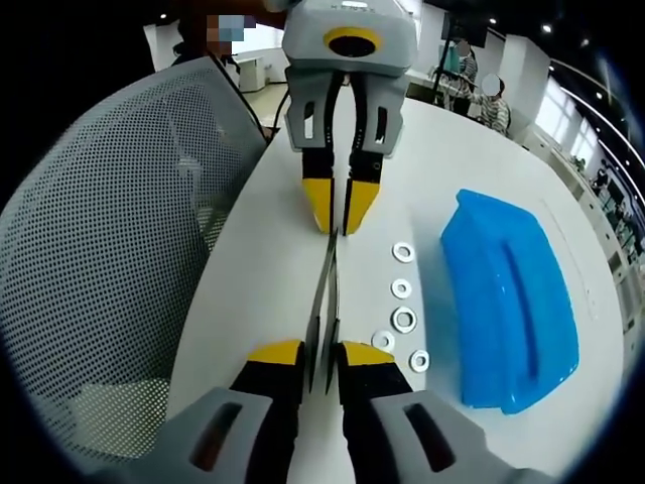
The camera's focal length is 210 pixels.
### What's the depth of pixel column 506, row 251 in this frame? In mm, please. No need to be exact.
about 173 millimetres

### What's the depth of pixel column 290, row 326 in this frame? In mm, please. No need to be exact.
about 129 millimetres

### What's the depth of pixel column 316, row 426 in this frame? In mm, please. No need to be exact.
about 91 millimetres

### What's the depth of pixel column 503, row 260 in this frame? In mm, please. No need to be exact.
about 168 millimetres

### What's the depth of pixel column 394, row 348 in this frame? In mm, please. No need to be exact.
about 123 millimetres

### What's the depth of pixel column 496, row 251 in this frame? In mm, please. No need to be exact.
about 173 millimetres

